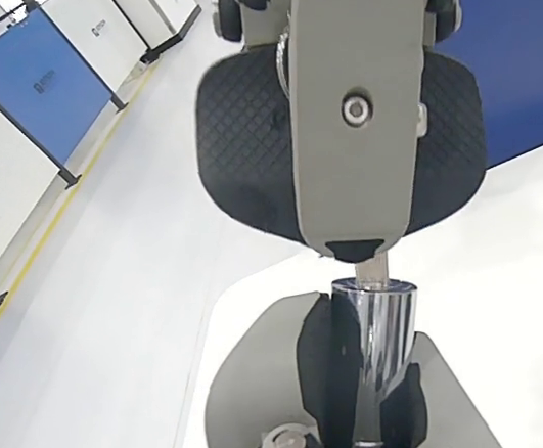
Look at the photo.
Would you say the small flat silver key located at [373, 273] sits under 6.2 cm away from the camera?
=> No.
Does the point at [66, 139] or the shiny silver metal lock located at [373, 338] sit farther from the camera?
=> The point at [66, 139] is farther.
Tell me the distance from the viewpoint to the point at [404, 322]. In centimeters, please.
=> It's about 10.3 cm away.
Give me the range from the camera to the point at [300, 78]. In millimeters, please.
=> Estimated at 85 mm.
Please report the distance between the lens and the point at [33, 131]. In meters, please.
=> About 4.459 m.
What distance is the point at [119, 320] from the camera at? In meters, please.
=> That's 2.294 m.
